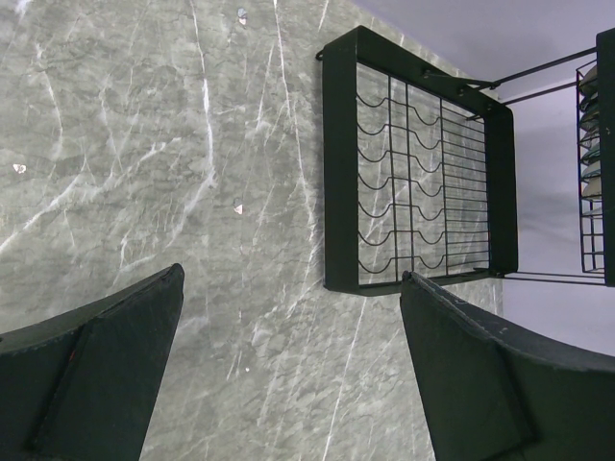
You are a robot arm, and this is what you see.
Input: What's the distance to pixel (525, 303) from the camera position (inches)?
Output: 29.1 in
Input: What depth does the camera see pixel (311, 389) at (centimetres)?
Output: 42.6 cm
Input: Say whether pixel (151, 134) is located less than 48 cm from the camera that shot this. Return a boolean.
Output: true
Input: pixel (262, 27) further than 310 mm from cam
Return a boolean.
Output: true
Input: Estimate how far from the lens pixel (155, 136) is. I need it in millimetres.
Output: 324 mm
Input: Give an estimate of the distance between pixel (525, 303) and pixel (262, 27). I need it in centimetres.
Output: 69.1 cm
